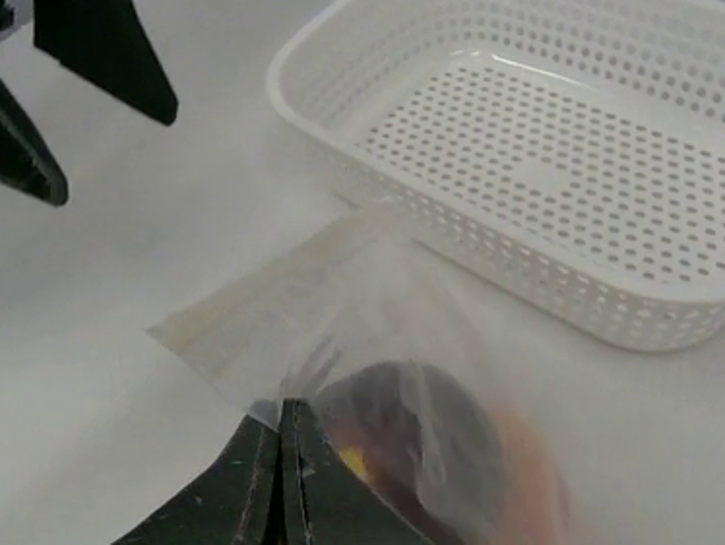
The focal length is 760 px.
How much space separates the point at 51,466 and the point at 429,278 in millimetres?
263

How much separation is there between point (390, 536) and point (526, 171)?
489mm

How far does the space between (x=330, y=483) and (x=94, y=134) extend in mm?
607

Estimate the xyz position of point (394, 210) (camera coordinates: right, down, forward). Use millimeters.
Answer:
(20, -40, 498)

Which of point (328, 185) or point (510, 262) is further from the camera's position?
point (328, 185)

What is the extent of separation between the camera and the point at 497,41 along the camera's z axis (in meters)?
0.626

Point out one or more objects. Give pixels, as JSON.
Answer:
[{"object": "dark maroon fruit", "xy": [427, 421]}]

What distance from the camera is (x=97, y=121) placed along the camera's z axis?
653 millimetres

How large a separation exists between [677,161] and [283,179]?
0.906ft

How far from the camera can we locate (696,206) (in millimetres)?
509

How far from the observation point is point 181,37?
0.722 m

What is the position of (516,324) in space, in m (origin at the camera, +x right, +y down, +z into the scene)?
(0.093, 0.032, 0.469)

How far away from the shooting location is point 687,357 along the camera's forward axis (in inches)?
17.46

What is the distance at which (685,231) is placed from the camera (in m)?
0.497

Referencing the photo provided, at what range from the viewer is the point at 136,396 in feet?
1.527

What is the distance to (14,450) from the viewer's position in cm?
45.0

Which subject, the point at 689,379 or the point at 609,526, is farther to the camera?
the point at 689,379

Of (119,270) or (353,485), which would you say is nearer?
(353,485)
